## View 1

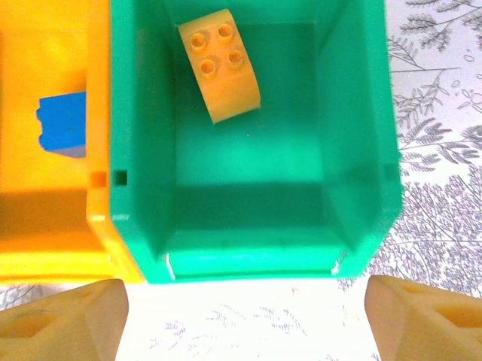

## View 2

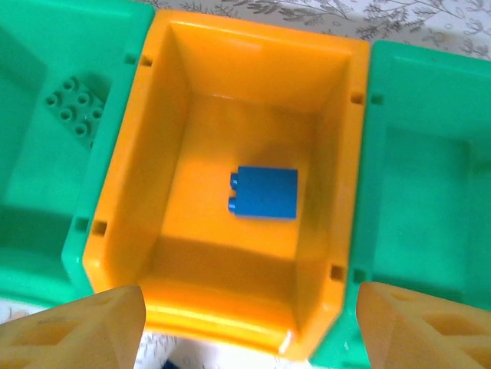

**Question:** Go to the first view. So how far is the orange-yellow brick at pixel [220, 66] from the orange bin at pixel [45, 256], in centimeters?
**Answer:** 14

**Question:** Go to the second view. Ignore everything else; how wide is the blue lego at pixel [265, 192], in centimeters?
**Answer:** 4

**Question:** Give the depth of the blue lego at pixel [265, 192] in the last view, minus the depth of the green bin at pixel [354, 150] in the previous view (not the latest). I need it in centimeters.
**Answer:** 4

